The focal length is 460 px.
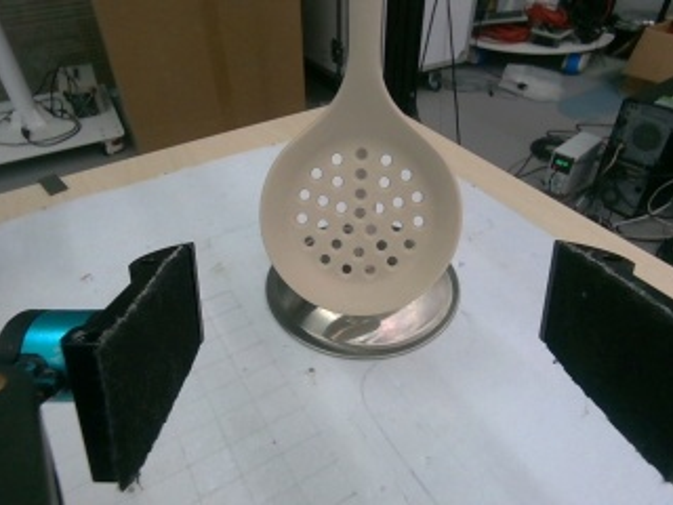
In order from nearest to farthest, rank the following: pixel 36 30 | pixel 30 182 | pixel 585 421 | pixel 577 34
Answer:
pixel 585 421 < pixel 30 182 < pixel 36 30 < pixel 577 34

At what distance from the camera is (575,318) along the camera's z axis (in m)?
0.089

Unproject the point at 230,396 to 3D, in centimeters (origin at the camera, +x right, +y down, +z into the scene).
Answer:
(-6.6, 8.9, 28.1)

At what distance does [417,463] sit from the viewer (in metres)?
0.246

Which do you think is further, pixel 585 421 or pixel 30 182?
pixel 30 182

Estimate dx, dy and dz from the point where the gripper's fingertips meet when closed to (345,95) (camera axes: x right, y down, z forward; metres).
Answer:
(-0.001, -0.083, 0.104)

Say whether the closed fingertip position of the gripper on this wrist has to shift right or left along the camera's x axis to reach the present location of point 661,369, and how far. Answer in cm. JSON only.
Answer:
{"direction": "right", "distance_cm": 4.1}

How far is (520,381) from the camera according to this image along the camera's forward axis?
286 millimetres

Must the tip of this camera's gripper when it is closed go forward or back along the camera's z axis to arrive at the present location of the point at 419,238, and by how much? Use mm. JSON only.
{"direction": "forward", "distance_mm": 129}

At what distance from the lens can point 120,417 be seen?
0.224 feet

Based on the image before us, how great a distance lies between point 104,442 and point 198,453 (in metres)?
0.208

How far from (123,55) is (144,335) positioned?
6.239ft

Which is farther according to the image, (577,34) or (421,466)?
(577,34)

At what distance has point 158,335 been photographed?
3.20 inches

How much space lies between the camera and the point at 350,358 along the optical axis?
11.83 inches

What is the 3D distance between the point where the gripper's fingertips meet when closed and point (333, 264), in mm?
137

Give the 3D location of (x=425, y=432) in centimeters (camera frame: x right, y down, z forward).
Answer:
(5.1, 10.2, 26.1)

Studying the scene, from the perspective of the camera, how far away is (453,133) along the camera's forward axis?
202.2cm

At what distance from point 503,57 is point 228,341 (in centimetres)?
282.5

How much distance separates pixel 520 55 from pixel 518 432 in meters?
2.805

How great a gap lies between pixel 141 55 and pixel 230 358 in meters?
1.729

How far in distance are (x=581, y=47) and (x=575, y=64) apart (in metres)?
0.085

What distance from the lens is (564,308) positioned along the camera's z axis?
3.64 inches

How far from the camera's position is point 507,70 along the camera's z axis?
8.132ft

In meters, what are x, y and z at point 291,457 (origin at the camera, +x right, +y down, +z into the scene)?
(-0.025, 0.113, 0.251)

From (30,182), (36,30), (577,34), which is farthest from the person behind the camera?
(577,34)
